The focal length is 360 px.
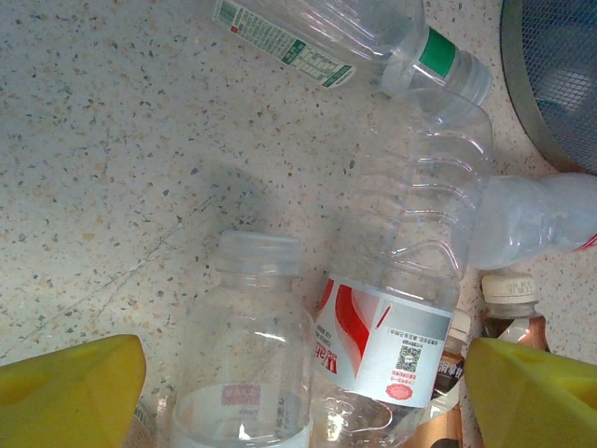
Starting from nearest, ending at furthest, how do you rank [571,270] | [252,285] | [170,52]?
1. [252,285]
2. [170,52]
3. [571,270]

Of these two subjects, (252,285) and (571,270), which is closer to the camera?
(252,285)

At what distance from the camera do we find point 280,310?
168 mm

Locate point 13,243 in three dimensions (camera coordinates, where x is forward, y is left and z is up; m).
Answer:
(0.169, 0.134, -0.009)

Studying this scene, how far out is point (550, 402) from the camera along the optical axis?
0.206ft

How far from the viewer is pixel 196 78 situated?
0.639ft

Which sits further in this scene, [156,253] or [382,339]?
[156,253]

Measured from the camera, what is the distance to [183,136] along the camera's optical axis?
7.61 inches

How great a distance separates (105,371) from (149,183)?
0.421ft

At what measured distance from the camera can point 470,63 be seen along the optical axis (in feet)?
0.642

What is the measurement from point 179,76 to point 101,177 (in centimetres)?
6.7

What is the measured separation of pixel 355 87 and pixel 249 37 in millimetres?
75

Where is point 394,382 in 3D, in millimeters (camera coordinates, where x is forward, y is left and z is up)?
(168, -44, -74)

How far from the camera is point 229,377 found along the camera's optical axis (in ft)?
0.501

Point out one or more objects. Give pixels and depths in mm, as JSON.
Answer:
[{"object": "green-banded bottle", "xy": [373, 37], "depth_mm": 171}, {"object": "smaller pale-capped bottle", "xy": [247, 355], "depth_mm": 157}, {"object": "red label", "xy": [396, 327], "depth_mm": 169}]

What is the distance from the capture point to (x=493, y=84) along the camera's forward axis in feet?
0.862

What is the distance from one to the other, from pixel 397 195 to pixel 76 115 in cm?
16.4

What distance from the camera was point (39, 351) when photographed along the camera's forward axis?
0.569 feet
